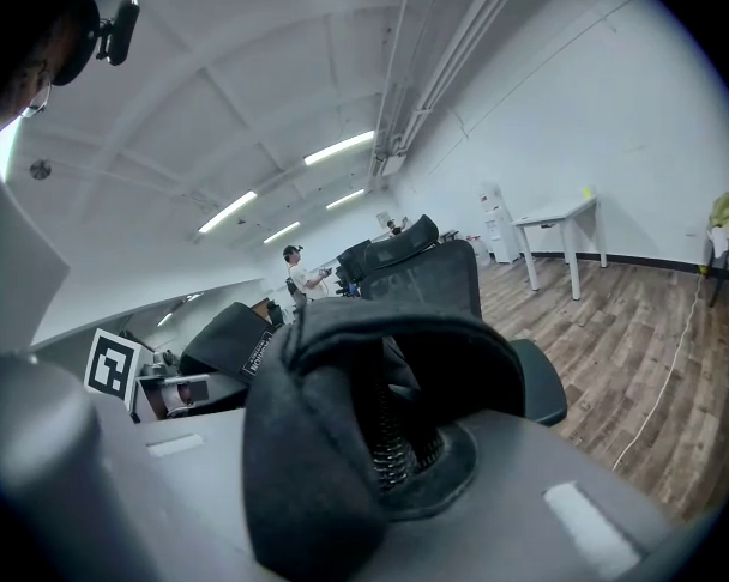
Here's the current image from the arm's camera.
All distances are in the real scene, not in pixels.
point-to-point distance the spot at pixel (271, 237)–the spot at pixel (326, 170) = 255 cm
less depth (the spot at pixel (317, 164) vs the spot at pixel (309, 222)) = The spot at pixel (317, 164)
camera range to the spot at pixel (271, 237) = 505 cm
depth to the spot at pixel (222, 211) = 240 cm
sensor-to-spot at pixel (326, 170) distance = 407 cm
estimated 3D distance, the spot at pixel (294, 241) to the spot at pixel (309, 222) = 76 cm
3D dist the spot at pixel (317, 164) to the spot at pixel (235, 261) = 371 cm
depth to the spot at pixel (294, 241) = 530 cm
